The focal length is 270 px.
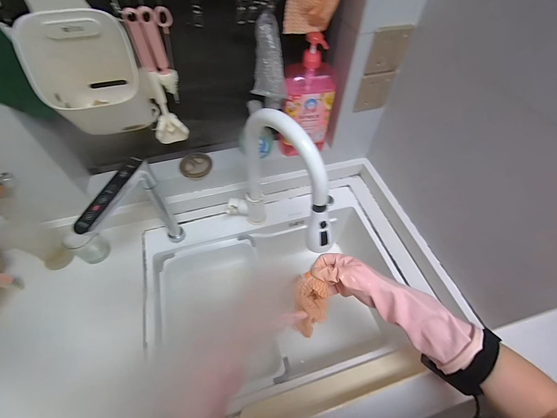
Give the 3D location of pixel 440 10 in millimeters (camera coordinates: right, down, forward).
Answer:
(317, -387, 521)

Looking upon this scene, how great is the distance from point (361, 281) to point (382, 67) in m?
0.464

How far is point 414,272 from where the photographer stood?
2.221ft

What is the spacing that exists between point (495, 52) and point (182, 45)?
679 millimetres

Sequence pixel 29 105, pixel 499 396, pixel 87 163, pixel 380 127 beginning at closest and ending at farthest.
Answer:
pixel 499 396
pixel 29 105
pixel 87 163
pixel 380 127

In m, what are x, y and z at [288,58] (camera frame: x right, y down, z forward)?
(0.023, -0.345, 0.613)

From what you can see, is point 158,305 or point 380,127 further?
point 380,127

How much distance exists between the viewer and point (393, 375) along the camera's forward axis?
0.676 metres

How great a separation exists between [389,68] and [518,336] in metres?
0.803

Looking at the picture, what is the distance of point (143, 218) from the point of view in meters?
0.648

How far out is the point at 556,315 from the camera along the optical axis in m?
0.682

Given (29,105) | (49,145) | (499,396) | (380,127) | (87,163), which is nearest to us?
(499,396)

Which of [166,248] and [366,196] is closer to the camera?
[166,248]

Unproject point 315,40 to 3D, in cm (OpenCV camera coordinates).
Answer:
(7.3, -32.6, 51.8)

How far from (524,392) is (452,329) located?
0.085 metres

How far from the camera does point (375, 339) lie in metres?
0.728

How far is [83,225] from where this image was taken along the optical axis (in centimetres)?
43.3

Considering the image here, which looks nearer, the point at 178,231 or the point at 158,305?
the point at 158,305

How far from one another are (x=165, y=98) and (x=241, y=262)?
425 millimetres

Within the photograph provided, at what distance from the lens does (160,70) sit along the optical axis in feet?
1.613

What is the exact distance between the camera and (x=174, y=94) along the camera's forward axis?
51.5 centimetres

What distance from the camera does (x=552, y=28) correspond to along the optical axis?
0.354m

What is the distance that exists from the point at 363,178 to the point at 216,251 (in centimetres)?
48.9
